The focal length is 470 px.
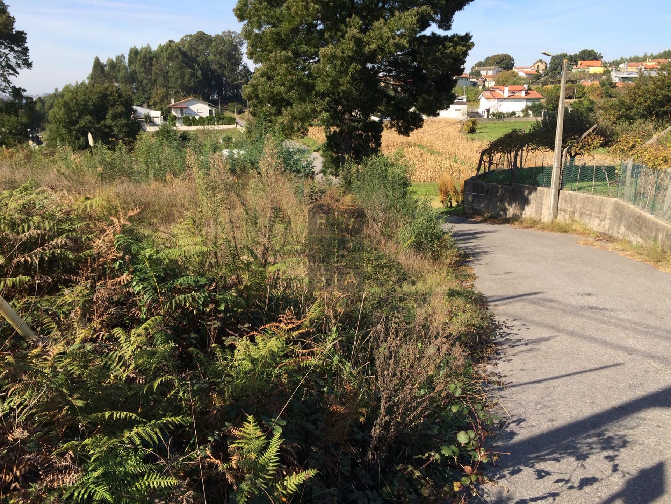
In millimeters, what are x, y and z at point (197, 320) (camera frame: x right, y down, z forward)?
(-1216, 604, 4117)

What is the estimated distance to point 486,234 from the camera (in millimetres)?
17625

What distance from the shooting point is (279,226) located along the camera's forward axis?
19.5 feet

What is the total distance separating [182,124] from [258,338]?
6273cm

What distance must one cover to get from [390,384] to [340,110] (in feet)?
57.2

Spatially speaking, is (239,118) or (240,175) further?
(239,118)

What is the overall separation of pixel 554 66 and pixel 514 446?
62.3ft

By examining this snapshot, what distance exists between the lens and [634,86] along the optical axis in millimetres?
35062

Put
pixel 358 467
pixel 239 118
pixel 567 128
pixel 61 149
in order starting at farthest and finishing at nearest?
1. pixel 239 118
2. pixel 567 128
3. pixel 61 149
4. pixel 358 467

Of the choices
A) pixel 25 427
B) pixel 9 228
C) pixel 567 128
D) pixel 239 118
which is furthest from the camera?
pixel 239 118

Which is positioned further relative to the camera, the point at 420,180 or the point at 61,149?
the point at 420,180

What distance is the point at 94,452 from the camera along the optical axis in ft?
8.24

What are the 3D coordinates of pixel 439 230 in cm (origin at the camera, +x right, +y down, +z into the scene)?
(246, -50, 1105)

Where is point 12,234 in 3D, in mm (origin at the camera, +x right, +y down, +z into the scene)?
(-2791, -149, 4039)

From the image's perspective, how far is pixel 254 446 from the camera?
8.84 ft

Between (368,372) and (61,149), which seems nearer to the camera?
(368,372)

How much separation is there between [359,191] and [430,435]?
9.12m

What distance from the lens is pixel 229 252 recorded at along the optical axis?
193 inches

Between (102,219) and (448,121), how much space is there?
6680 centimetres

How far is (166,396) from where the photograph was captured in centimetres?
310

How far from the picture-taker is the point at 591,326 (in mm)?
7320

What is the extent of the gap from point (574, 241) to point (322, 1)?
1248cm

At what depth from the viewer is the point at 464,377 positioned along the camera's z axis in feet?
16.9
